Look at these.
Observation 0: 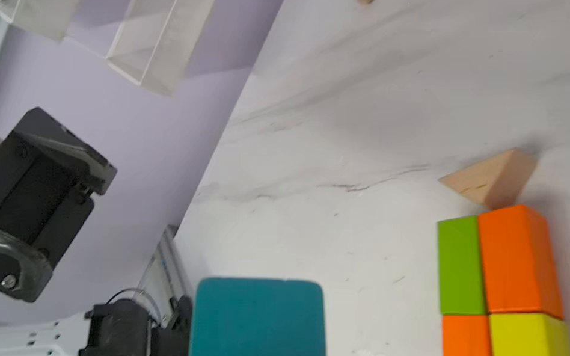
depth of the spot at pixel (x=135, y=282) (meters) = 0.846
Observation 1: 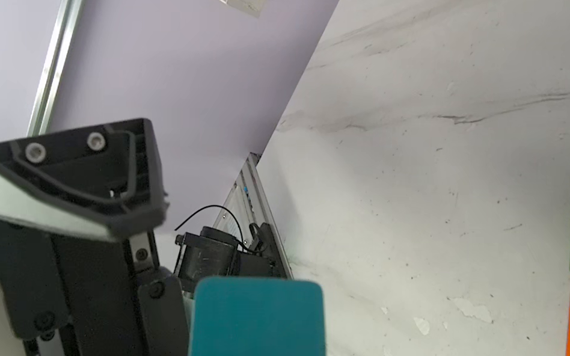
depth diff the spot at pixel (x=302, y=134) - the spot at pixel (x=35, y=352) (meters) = 0.494
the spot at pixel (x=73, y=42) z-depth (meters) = 0.657
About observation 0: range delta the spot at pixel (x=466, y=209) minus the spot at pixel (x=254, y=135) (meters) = -0.321
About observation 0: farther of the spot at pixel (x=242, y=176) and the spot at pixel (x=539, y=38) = spot at pixel (x=242, y=176)
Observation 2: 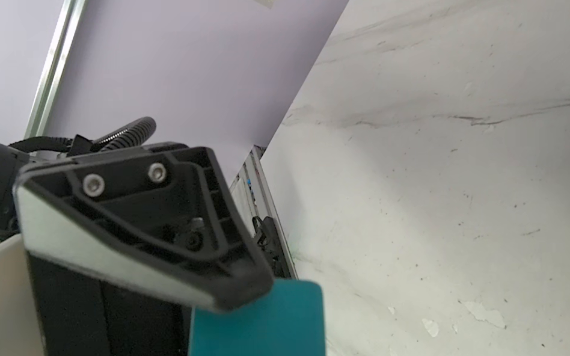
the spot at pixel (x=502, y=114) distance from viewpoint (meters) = 0.357
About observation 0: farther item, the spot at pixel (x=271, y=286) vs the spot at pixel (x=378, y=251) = spot at pixel (x=378, y=251)
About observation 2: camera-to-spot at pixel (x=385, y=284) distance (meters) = 0.406
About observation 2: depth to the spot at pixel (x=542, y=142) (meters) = 0.322
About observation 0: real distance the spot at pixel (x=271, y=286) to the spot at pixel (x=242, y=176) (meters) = 0.545
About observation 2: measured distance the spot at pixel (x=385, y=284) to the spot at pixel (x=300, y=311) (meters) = 0.335
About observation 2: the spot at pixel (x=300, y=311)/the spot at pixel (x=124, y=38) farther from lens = spot at pixel (x=124, y=38)
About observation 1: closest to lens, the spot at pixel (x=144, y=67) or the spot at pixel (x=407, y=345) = spot at pixel (x=407, y=345)
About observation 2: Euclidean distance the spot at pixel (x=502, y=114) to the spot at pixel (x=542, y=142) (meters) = 0.044
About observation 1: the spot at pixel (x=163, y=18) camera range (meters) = 0.676
